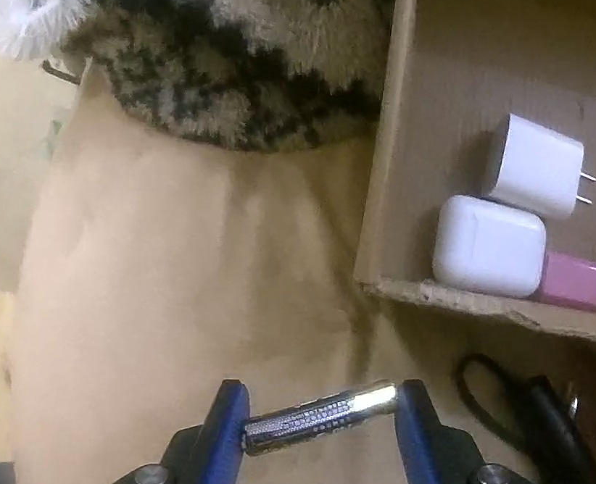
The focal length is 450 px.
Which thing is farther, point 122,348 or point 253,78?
point 253,78

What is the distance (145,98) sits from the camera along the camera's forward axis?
23.9 cm

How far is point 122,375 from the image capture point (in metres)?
0.19

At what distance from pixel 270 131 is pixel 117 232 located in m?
0.10

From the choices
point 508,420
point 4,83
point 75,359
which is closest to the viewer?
point 508,420

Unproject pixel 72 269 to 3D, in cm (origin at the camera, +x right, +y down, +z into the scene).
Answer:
(-12.2, 1.3, 21.9)

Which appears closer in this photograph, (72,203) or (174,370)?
(174,370)

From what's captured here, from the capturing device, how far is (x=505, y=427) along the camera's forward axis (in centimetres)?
17.0

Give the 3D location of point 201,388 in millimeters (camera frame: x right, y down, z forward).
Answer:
(-43, 64, 187)

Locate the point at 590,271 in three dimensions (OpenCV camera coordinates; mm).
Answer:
(144, 12, 187)

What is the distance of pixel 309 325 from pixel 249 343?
2.8 centimetres

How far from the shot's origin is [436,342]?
7.38 inches

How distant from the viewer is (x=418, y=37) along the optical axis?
216 millimetres

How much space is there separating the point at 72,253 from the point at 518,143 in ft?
0.76

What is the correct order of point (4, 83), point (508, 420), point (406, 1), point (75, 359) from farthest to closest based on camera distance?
1. point (4, 83)
2. point (75, 359)
3. point (508, 420)
4. point (406, 1)

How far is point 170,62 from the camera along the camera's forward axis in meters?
0.22

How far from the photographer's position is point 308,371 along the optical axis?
18.7 cm

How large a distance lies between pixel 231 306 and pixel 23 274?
0.432 ft

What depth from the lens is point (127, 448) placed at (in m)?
0.18

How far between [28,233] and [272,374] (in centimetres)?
17.3

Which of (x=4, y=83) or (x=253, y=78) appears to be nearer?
(x=253, y=78)

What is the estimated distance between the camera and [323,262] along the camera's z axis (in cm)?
20.6

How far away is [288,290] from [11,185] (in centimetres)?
88.7
